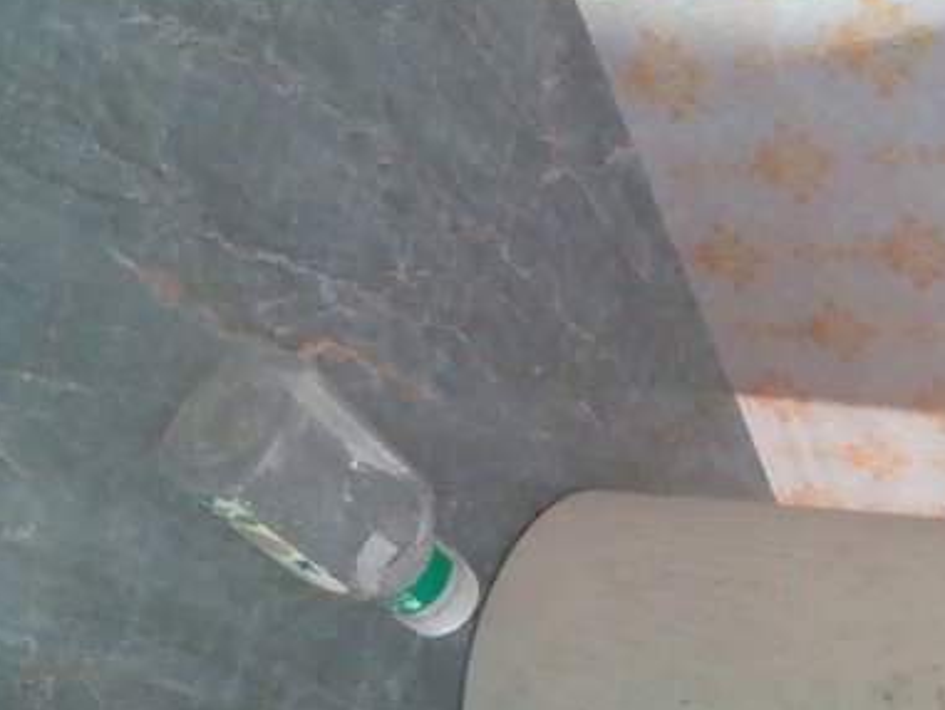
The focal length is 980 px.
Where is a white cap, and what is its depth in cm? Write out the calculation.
Location: (455, 604)
Endpoints: (420, 635), (464, 562)
Span in pixels = √((464 − 420)² + (635 − 562)²) = 85 px
Physical span ≈ 3.9 cm
Distance = focal length × physical span / span in pixels = 980 × 3.9 / 85 = 45.0 cm
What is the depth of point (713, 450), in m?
0.76
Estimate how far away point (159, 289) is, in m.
0.36
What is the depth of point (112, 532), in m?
0.36
